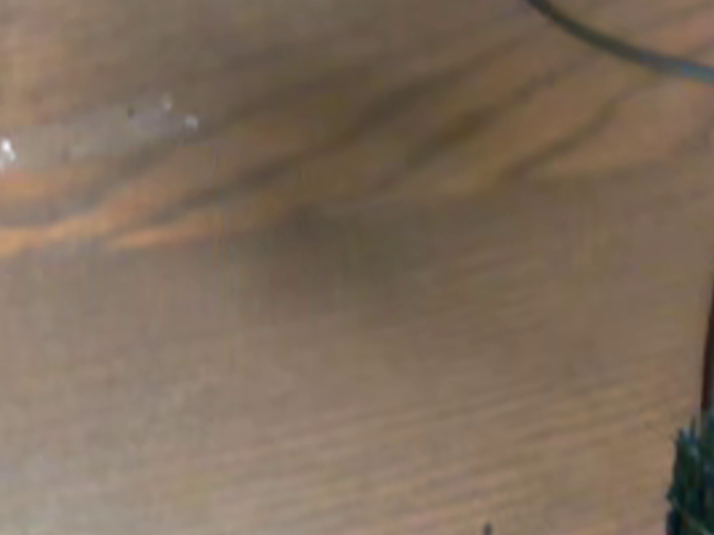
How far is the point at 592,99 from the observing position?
33.9 centimetres

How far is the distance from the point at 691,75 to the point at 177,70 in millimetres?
193

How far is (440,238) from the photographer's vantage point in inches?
12.49

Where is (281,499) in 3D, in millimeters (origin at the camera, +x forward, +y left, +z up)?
(286, 26, -76)

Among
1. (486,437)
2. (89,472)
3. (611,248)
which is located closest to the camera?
(89,472)

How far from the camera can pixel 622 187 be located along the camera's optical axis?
1.089ft

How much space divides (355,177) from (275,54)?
57 mm

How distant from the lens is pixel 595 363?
314 mm

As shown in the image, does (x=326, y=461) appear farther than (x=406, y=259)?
No

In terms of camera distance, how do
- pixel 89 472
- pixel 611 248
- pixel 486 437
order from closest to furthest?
pixel 89 472, pixel 486 437, pixel 611 248

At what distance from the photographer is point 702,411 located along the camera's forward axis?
31.5cm

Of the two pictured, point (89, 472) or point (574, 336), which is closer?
point (89, 472)

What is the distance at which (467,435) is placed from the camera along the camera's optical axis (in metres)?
0.301

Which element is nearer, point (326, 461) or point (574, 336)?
point (326, 461)

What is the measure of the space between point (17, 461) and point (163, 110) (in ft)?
0.447

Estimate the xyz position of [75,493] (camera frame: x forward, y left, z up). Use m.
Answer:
(0.277, 0.093, -0.075)

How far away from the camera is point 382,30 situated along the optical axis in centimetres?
33.6

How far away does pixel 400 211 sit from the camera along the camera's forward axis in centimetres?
31.8

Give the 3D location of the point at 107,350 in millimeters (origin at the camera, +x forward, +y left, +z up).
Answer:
(290, 86, -29)

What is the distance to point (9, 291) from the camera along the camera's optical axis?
0.290 m

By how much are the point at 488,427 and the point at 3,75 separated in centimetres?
21.7

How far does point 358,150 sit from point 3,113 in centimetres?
13.3

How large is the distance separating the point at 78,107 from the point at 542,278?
0.179 meters
